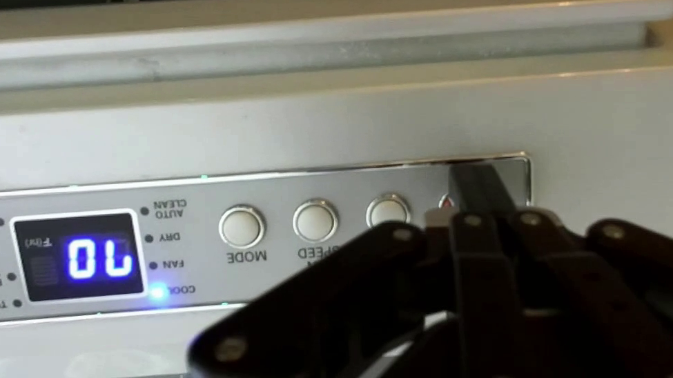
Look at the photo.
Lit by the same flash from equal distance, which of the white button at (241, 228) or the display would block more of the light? the display
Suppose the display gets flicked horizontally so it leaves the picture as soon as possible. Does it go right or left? left
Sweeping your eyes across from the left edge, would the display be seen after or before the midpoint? before
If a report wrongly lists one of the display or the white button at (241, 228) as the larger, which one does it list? the white button
